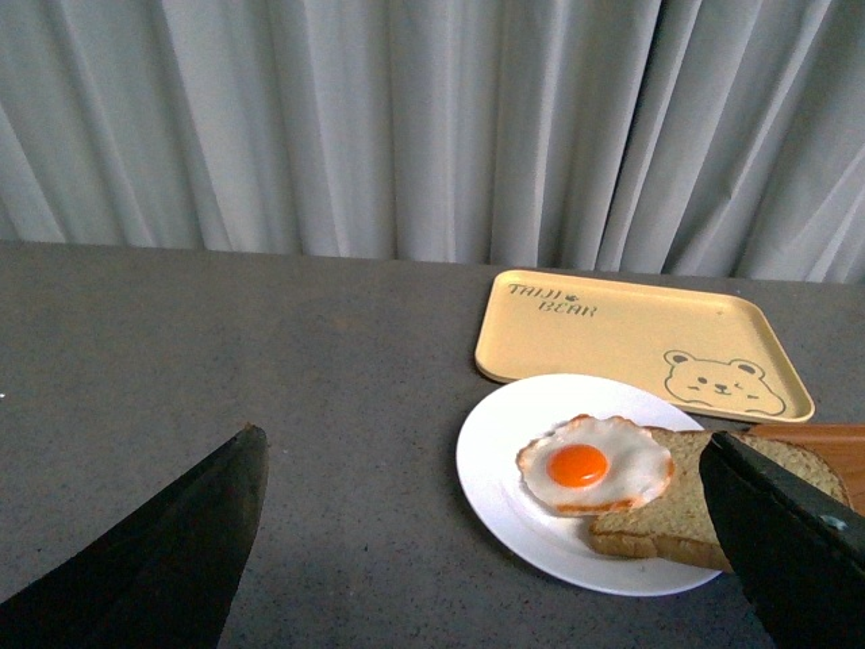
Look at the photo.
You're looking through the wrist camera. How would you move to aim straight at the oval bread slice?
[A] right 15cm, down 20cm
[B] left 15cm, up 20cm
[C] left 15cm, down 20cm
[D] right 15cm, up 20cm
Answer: A
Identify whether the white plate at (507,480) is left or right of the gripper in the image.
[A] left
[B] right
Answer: B
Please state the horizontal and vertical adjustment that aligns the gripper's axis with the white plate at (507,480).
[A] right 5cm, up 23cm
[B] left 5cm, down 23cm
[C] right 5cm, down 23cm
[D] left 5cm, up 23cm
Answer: C
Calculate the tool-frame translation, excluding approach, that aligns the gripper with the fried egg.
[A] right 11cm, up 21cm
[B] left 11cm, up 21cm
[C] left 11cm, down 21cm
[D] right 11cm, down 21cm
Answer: D
